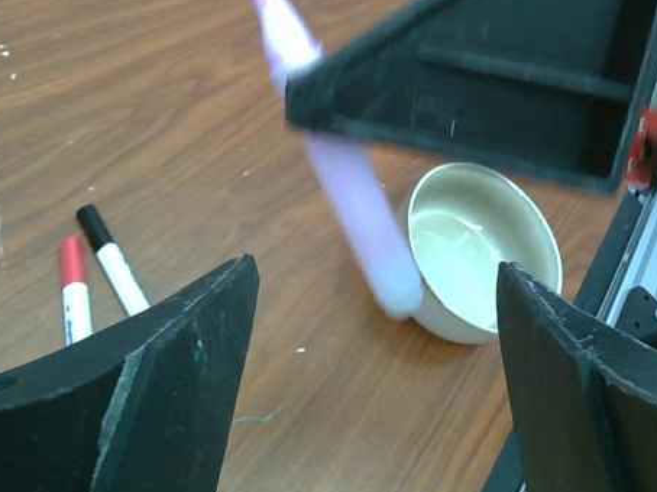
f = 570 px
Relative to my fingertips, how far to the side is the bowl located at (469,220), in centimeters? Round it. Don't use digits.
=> seven centimetres to the right
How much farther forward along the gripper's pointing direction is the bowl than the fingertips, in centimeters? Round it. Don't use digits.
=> twenty-three centimetres
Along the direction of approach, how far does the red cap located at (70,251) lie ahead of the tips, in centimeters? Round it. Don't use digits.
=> eleven centimetres
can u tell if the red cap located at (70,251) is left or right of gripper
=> left
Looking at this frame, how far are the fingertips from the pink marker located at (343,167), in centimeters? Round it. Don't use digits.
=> three centimetres
